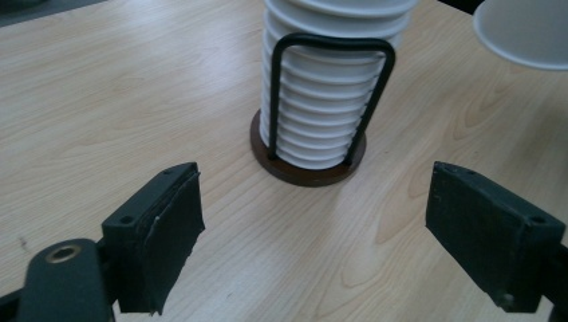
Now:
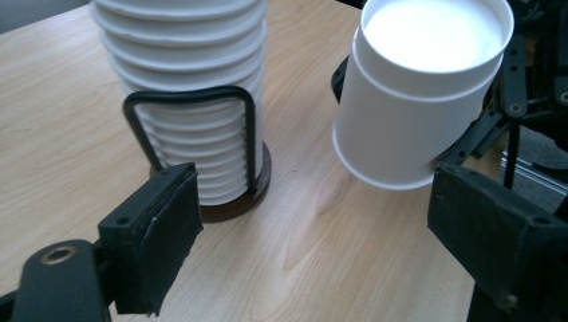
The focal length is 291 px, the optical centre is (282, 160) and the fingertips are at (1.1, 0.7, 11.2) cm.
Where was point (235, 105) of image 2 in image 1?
[373, 63]
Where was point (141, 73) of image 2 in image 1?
[300, 14]
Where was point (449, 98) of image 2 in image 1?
out of view
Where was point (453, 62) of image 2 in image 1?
out of view
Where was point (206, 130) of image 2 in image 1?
[337, 85]
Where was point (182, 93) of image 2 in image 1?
[337, 39]
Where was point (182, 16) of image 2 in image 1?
out of view
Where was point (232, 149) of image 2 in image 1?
[350, 111]
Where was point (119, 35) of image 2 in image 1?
out of view
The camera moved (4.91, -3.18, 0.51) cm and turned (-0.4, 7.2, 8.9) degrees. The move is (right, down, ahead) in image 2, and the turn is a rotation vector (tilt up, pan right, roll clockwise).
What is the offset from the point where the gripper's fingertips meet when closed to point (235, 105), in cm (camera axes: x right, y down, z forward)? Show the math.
Same point in image 1: (373, 63)
Lens distortion: small
Corrected for the turn = (373, 63) rotated by (0.4, -7.2, -8.9) degrees = (319, 54)
Shift in x = 319 - 235 = 84 px
Pixels from centre = 319 - 282 = 37 px
Depth = (focal length * move right - pixels from centre * move ahead) / shift = (291 * 4.91 - 37 * 0.51) / 84 = (1428.81 - 18.87) / 84 = 1409.94 / 84 = 16.8 cm
Right of the camera = (x - centre x) * depth / focal length = (235 - 282) * 16.8 / 291 = -2.7 cm
Down from the camera = (y - centre y) * depth / focal length = (105 - 160) * 16.8 / 291 = -3.2 cm
From the fingertips = (right, down, depth) - fingertips = (-2.7, -3.2, 16.8) - (1.1, 0.7, 11.2) = (-3.8, -3.9, 5.6) cm
Is that point where the fingertips would close? no
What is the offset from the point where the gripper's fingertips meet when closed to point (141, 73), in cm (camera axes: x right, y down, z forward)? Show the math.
Same point in image 1: (300, 14)
Lens distortion: small
Corrected for the turn = (300, 14) rotated by (0.4, -7.2, -8.9) degrees = (240, 13)
Shift in x = 240 - 141 = 99 px
Pixels from centre = 240 - 282 = -42 px
Depth = (focal length * move right - pixels from centre * move ahead) / shift = (291 * 4.91 - (-42) * 0.51) / 99 = (1428.81 - (-21.42)) / 99 = 1450.23 / 99 = 14.6 cm
Right of the camera = (x - centre x) * depth / focal length = (141 - 282) * 14.6 / 291 = -7.1 cm
Down from the camera = (y - centre y) * depth / focal length = (73 - 160) * 14.6 / 291 = -4.4 cm
From the fingertips = (right, down, depth) - fingertips = (-7.1, -4.4, 14.6) - (1.1, 0.7, 11.2) = (-8.2, -5.1, 3.4) cm
Is that point where the fingertips would close? no
